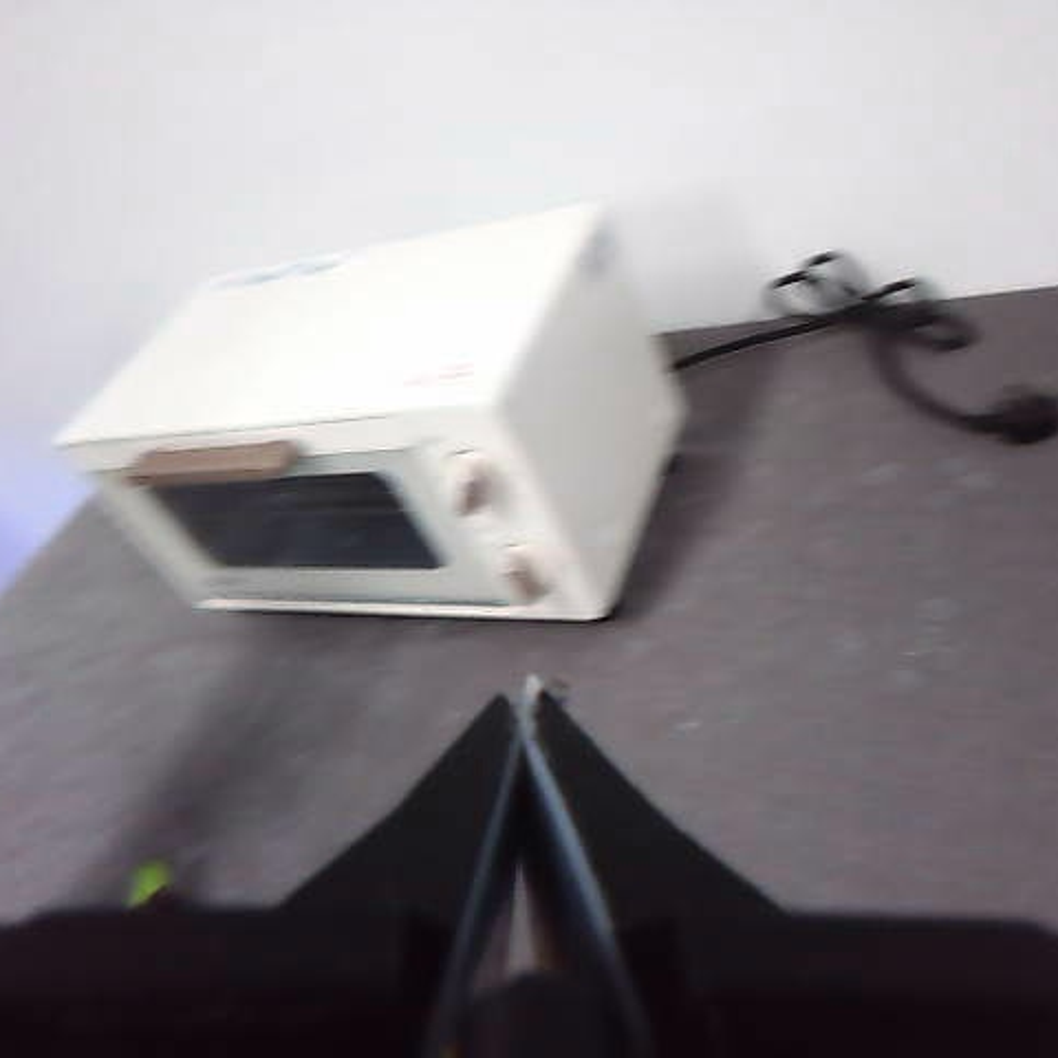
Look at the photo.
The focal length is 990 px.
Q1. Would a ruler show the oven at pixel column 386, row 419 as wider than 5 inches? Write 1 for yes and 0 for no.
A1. 1

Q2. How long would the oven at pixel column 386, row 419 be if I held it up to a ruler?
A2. 16.5 inches end to end.

